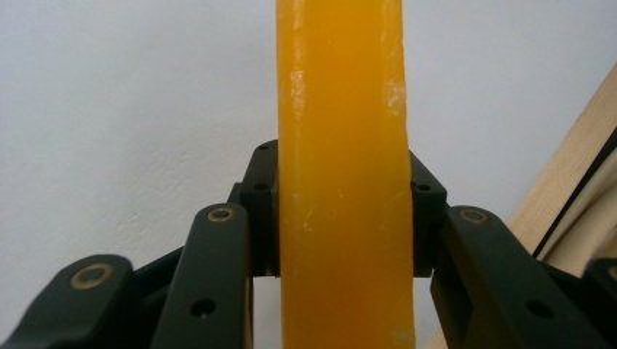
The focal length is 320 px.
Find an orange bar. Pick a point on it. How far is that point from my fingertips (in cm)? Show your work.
Where the fingertips would meet: pixel (322, 161), depth ~ 10.8 cm
Orange bar: pixel (344, 156), depth ~ 7.8 cm
Forward = object depth - fingertip depth = 7.8 - 10.8 = -3.0 cm
Right of the fingertips ~ 0.4 cm
Down from the fingertips ~ 0.0 cm
Total distance = sqrt(forward**2 + right**2 + down**2) = sqrt((-3.0)**2 + 0.4**2 + 0.0**2) = 3.0 cm
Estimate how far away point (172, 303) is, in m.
0.052
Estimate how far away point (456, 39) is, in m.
0.195
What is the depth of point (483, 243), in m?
0.066
